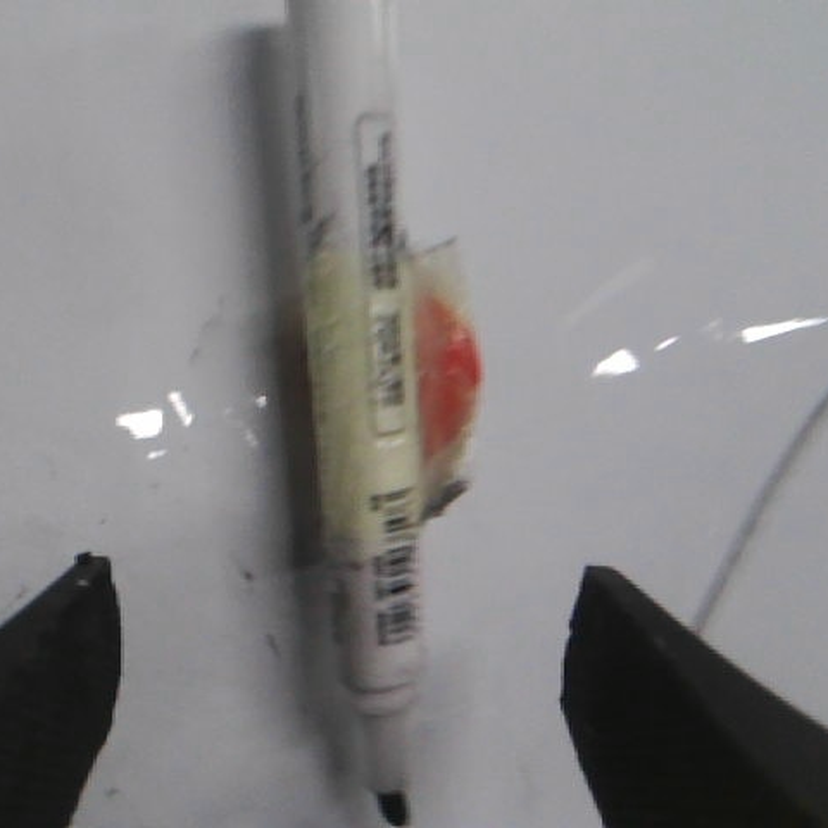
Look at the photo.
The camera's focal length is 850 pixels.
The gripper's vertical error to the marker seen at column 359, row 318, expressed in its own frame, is 3.5 centimetres up.
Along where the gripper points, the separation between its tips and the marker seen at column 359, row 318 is 2.6 centimetres.
